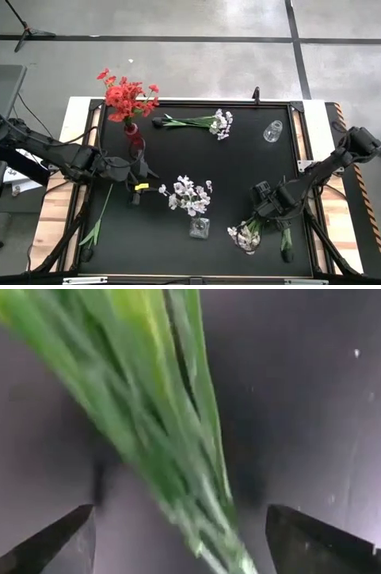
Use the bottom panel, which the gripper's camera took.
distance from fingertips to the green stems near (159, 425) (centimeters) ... 3.2
